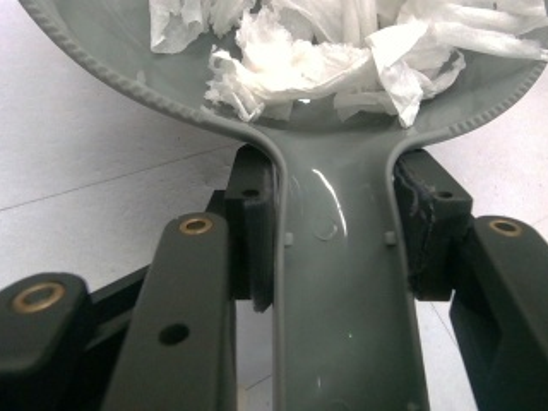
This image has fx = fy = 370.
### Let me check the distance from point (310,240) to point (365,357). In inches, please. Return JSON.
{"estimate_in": 1.1}

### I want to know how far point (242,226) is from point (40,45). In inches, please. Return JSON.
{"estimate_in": 5.9}

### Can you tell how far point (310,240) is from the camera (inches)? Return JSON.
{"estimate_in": 3.5}

